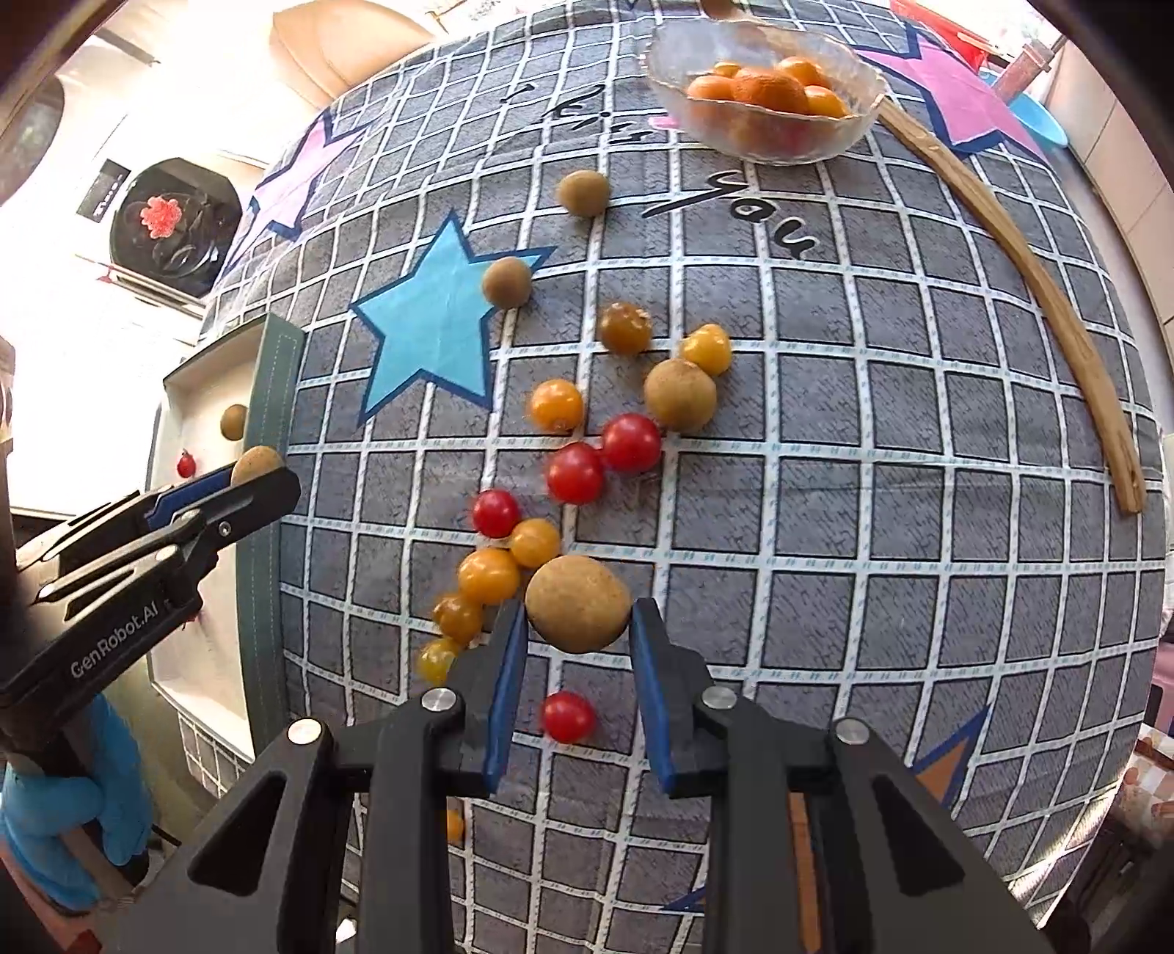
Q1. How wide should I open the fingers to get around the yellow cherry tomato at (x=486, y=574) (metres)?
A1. 0.025

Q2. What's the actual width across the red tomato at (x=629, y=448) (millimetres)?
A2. 21

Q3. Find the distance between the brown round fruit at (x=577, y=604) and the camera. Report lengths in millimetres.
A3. 113

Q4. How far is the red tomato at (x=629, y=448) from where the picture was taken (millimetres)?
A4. 161

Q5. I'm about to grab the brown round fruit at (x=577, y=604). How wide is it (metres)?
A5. 0.028

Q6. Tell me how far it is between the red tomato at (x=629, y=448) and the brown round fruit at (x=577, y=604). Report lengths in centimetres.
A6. 6.8

